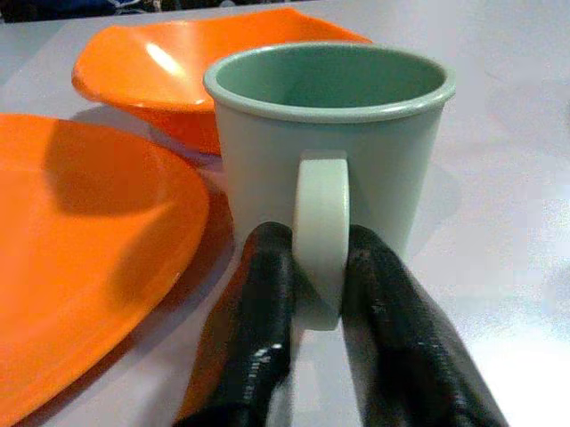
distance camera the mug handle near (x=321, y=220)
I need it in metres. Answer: 0.077 metres
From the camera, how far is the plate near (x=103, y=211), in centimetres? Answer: 17.5 centimetres
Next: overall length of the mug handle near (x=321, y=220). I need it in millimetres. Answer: 46 millimetres
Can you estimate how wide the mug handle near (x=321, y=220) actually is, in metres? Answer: 0.012 metres
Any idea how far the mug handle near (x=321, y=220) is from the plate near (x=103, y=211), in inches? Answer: 5.4 inches
